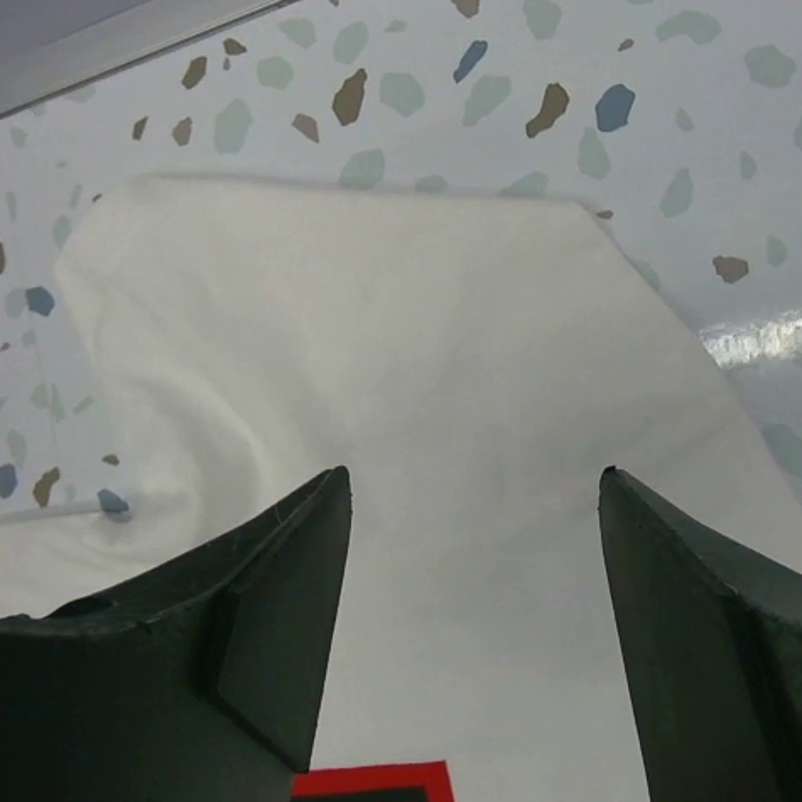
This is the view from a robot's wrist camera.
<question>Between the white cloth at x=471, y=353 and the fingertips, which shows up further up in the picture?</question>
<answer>The white cloth at x=471, y=353.</answer>
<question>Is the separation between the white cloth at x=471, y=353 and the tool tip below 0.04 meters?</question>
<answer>No.</answer>
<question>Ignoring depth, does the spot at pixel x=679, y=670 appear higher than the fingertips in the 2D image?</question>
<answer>No.</answer>
